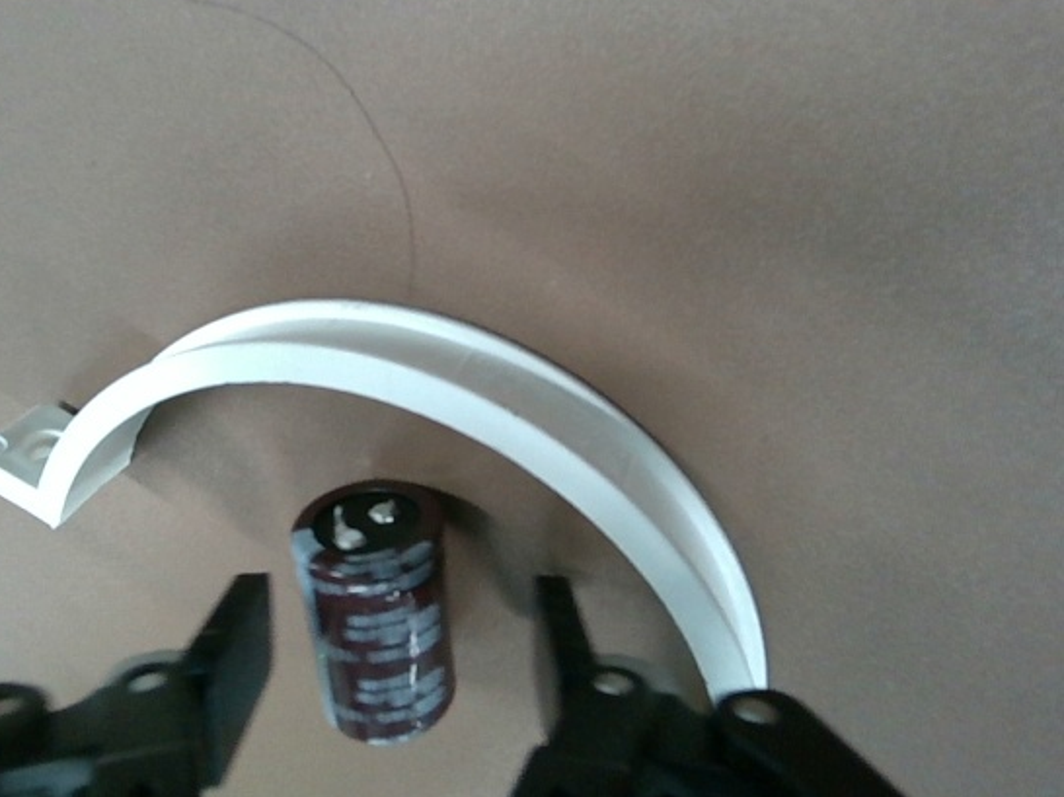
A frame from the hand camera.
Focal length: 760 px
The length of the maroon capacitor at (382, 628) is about five centimetres.
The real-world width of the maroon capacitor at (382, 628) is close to three centimetres.
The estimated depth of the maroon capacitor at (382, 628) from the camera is fourteen centimetres.
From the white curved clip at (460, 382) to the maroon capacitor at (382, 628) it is six centimetres.
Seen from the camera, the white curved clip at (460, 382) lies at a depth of twelve centimetres.
